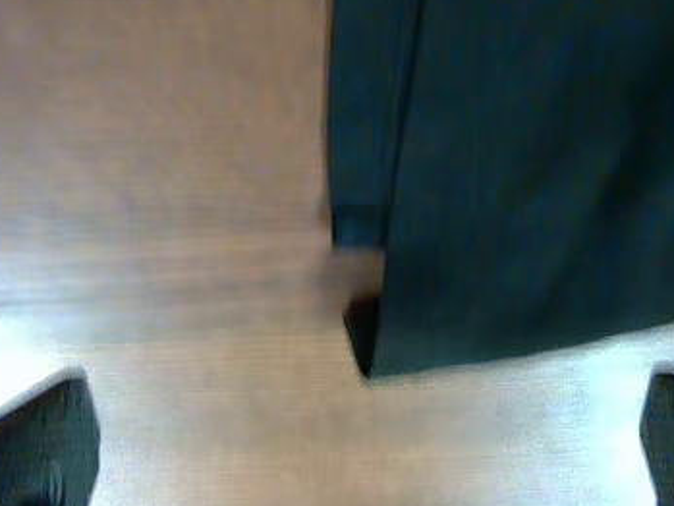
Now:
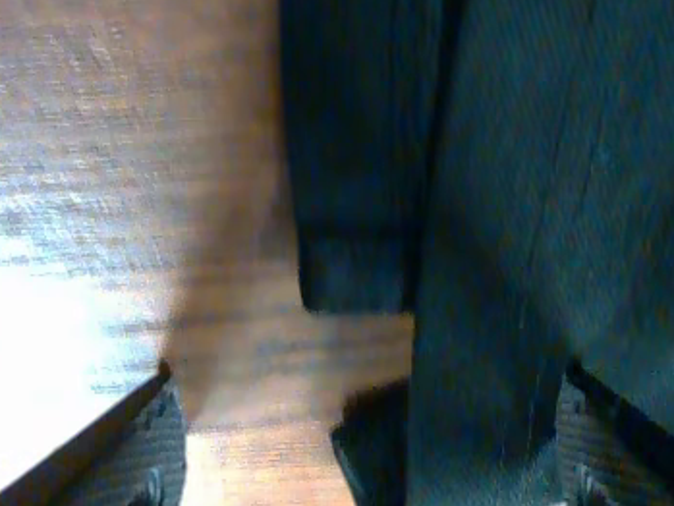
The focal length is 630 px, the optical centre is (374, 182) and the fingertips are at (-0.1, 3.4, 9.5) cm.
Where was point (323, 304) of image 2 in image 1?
[342, 242]
